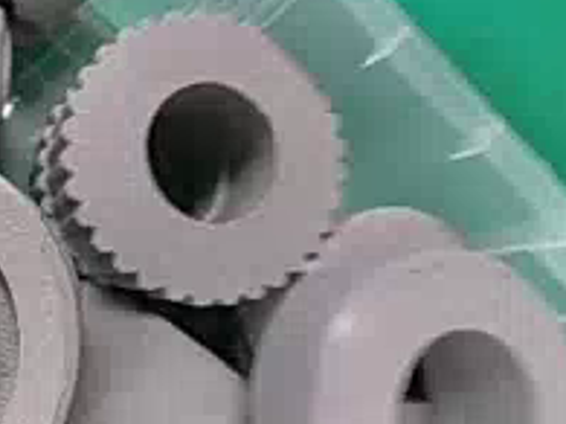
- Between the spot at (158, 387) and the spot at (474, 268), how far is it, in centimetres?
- ~11.1 cm
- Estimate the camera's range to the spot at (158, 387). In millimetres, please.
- ~216 mm
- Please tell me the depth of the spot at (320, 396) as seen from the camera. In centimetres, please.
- ~17.5 cm
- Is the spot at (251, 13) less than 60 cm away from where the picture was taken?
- yep
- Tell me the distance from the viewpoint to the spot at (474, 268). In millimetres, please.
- ~199 mm
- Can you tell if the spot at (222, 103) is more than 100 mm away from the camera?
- yep
